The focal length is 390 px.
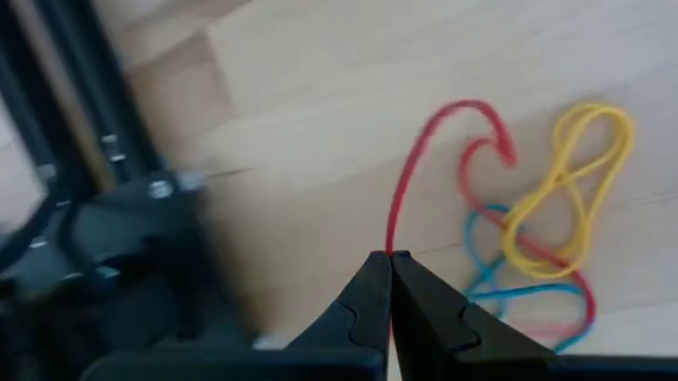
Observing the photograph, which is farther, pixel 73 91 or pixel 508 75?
pixel 73 91

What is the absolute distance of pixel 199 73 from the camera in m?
0.197

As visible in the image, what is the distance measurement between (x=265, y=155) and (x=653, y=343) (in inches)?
7.70

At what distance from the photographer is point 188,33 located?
0.638 ft

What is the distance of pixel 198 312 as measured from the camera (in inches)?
8.21

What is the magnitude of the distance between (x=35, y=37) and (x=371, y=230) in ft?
0.729

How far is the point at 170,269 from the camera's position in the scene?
20.4cm

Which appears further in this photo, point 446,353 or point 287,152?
point 287,152

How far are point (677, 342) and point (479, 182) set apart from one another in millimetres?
107

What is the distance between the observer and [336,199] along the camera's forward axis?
0.190 meters

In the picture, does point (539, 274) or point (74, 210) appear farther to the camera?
point (74, 210)

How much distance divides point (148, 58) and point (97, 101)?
0.034 m

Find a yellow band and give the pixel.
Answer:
(564,191)

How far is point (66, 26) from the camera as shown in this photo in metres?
0.196

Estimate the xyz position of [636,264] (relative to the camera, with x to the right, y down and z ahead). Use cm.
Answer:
(12.4, 3.1, 15.8)

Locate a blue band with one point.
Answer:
(516, 295)

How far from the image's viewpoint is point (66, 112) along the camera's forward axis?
0.227 metres

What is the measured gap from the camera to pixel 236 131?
0.198 metres

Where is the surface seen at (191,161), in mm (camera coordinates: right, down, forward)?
(-80, -16, 211)

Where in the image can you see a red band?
(470, 104)
